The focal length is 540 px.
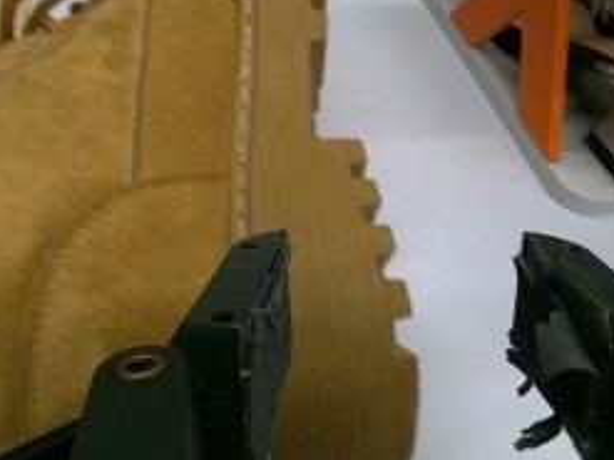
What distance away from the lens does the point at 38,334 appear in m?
0.133

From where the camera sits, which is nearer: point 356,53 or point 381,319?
point 381,319

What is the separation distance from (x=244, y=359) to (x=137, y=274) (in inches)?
2.89

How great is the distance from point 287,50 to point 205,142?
48 millimetres

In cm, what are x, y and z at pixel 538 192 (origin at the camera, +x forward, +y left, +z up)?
(28.9, -12.8, 2.1)

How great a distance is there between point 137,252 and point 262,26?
93 millimetres

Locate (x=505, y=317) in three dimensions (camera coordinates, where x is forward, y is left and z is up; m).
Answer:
(0.238, -0.091, -0.040)

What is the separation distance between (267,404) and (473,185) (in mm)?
232

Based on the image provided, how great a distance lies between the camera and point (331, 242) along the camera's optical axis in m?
0.147

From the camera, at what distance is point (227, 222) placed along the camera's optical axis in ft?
0.495

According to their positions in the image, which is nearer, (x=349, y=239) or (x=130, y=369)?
(x=130, y=369)

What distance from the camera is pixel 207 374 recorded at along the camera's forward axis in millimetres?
75

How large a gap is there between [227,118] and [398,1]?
282mm

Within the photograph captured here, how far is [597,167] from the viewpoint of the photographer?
11.57 inches

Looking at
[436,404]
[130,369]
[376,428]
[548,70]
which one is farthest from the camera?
[548,70]

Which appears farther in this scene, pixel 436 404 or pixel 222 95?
pixel 436 404

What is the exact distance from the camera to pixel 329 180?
0.161 metres

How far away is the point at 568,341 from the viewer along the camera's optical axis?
7.8 centimetres

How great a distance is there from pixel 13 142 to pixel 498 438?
19.2 centimetres

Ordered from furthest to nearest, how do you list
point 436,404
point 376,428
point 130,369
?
point 436,404 > point 376,428 > point 130,369

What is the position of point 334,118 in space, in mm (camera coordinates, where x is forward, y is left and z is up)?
(312, -16, 64)

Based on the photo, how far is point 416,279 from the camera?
0.247 meters

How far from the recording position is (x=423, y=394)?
213mm
